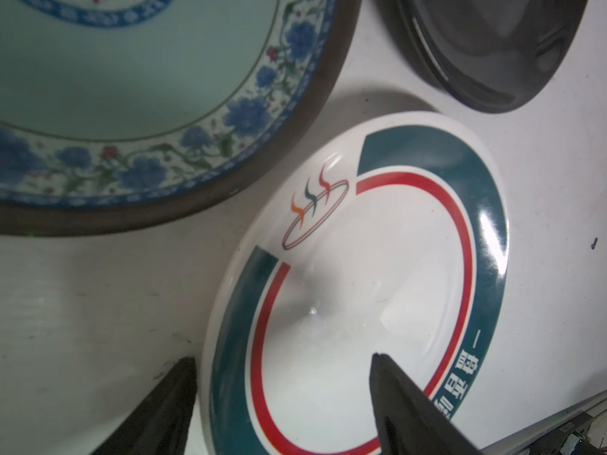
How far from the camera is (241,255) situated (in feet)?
0.264

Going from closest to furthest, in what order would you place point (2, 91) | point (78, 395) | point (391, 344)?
point (2, 91)
point (78, 395)
point (391, 344)

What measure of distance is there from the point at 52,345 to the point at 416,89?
164 mm

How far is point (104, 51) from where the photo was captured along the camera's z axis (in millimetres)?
60

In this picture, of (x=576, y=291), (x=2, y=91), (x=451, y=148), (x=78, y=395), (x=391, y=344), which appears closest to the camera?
(x=2, y=91)

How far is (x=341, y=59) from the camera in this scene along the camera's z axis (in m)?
0.079

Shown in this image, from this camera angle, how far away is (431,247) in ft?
0.462

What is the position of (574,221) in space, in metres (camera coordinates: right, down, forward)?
(0.244, -0.006, 0.251)

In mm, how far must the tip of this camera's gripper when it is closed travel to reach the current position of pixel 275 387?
21

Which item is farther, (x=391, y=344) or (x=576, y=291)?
(x=576, y=291)

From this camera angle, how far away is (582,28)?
18.5cm

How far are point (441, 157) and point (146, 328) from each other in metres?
0.134

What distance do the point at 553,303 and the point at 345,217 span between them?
287 mm

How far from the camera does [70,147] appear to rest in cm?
5.7

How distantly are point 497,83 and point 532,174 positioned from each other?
103mm

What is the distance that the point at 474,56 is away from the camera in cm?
11.9

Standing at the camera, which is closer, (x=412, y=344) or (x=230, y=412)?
(x=230, y=412)

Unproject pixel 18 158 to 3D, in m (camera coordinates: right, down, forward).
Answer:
(-0.063, -0.014, 0.052)

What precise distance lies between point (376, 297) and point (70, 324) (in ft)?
0.396

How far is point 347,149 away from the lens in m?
0.090

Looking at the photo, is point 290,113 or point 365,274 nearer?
point 290,113

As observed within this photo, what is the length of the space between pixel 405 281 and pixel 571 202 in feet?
0.690

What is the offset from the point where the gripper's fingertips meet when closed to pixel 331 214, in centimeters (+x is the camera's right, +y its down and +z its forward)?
(1.9, -5.5, 1.0)

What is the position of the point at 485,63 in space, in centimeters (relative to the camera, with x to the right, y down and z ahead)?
(8.3, -7.0, 12.3)

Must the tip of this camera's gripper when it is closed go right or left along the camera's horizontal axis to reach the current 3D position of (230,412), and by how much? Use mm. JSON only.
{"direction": "left", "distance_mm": 19}

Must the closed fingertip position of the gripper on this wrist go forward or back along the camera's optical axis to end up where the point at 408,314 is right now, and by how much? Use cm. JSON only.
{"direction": "forward", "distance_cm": 5.1}

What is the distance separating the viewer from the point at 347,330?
126 mm
